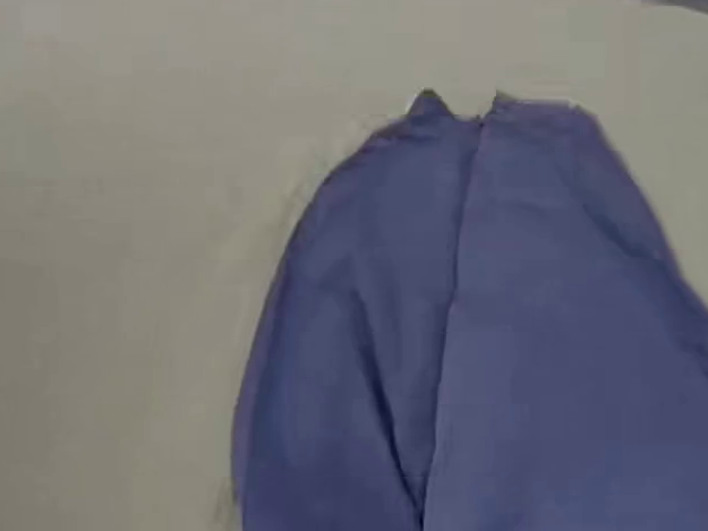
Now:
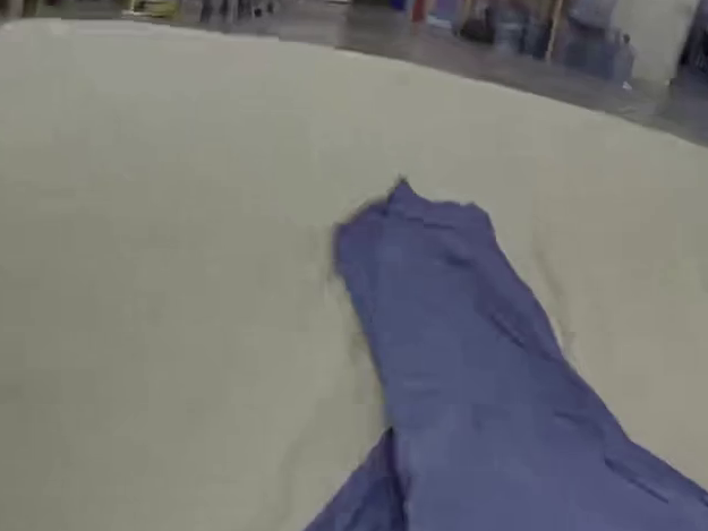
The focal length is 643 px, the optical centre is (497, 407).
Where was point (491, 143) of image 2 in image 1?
[492, 33]
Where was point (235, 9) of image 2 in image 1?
out of view
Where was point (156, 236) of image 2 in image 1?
[99, 190]
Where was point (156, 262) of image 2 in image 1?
[97, 223]
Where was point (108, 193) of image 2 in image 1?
[48, 148]
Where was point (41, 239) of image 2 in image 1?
out of view
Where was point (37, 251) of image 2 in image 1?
out of view
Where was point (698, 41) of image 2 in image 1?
out of view
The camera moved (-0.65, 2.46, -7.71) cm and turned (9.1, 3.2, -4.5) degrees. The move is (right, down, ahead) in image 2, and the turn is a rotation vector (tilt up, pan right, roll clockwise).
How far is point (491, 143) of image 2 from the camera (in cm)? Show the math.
Same point in image 1: (492, 33)
Lens distortion: too large to triangulate
Depth by eye ≈ 78.7 cm
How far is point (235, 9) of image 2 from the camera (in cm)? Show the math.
Same point in image 1: out of view, so can't triangulate
Depth by eye ≈ 411.2 cm
